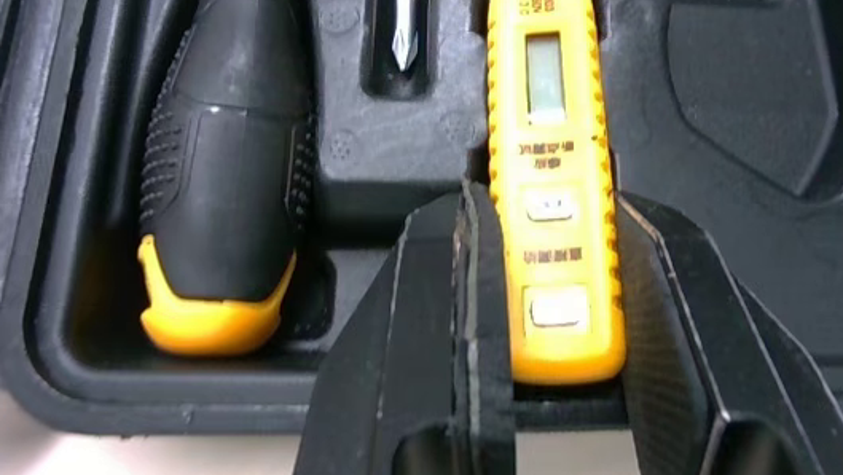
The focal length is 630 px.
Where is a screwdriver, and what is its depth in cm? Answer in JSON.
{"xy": [228, 158], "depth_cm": 9.3}
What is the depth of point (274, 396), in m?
0.085
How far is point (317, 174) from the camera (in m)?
0.100
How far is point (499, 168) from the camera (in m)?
0.095
